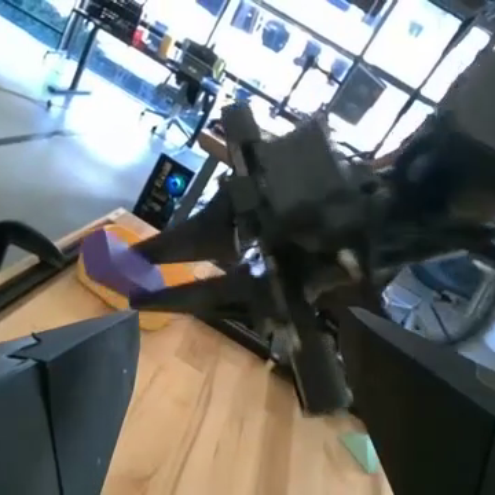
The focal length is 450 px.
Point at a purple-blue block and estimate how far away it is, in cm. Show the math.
Position in the image: (118, 268)
Edges: (106, 286), (132, 251)
Apparent size = sqrt((132 - 106)^2 + (286 - 251)^2) = 44 px
Real size: about 2.5 cm
Distance = focal length * real size / apparent size = 450 * 2.5 / 44 = 25.6 cm
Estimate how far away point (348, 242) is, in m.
0.211
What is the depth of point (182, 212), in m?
2.155
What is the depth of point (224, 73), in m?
4.062
